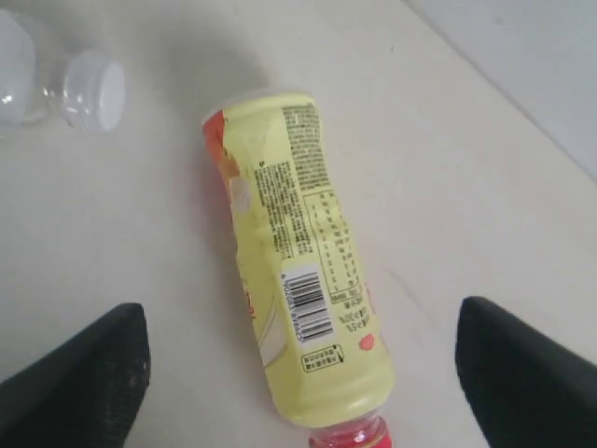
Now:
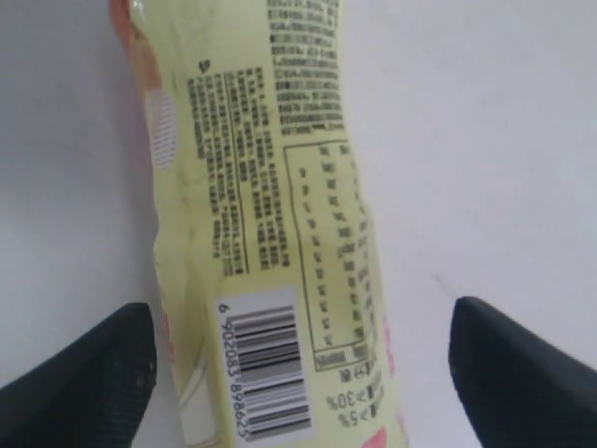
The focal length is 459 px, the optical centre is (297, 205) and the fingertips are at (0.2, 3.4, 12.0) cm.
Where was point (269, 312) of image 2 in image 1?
[305, 276]
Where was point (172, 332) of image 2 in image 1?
[252, 300]
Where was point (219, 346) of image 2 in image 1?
[283, 295]
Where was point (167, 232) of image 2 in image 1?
[248, 245]
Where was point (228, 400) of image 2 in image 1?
[290, 322]
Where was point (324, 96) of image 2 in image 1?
[318, 170]
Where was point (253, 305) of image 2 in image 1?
[297, 273]
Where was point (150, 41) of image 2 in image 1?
[233, 155]
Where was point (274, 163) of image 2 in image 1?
[299, 204]
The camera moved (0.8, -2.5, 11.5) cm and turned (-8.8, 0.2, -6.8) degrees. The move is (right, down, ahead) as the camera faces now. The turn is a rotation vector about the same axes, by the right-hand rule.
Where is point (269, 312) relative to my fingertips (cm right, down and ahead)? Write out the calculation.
Same point in image 1: (305, 276)
Lens distortion: small
Corrected for the turn = (305, 276) rotated by (8.8, -0.2, 6.8) degrees = (299, 205)
Shift in y = 205 - 312 = -107 px
Pixels from centre = 205 - 205 = 0 px
Depth = (focal length * move down - pixels from centre * move ahead) / shift = (459 * (-2.5) - 0 * 11.5) / (-107) = (-1147.5 - 0) / (-107) = -1147.5 / (-107) = 10.7 cm
Right of the camera = (x - centre x) * depth / focal length = (269 - 297) * 10.7 / 459 = -0.7 cm
Down from the camera = (y - centre y) * depth / focal length = (312 - 205) * 10.7 / 459 = 2.5 cm
Offset = (right, down, depth) - fingertips = (-0.7, 2.5, 10.7) - (0.2, 3.4, 12.0) = (-0.9, -0.9, -1.3) cm
Is that point where the fingertips would close? maybe
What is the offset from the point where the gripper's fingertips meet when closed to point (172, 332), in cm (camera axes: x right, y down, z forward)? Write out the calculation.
Same point in image 1: (252, 300)
Lens distortion: small
Corrected for the turn = (252, 300) rotated by (8.8, -0.2, 6.8) degrees = (245, 222)
Shift in y = 222 - 332 = -110 px
Pixels from centre = 222 - 205 = 17 px
Depth = (focal length * move down - pixels from centre * move ahead) / shift = (459 * (-2.5) - 17 * 11.5) / (-110) = (-1147.5 - 195.5) / (-110) = -1343 / (-110) = 12.2 cm
Right of the camera = (x - centre x) * depth / focal length = (172 - 297) * 12.2 / 459 = -3.3 cm
Down from the camera = (y - centre y) * depth / focal length = (332 - 205) * 12.2 / 459 = 3.4 cm
Offset = (right, down, depth) - fingertips = (-3.3, 3.4, 12.2) - (0.2, 3.4, 12.0) = (-3.5, 0.0, 0.2) cm
Is that point where the fingertips would close? maybe
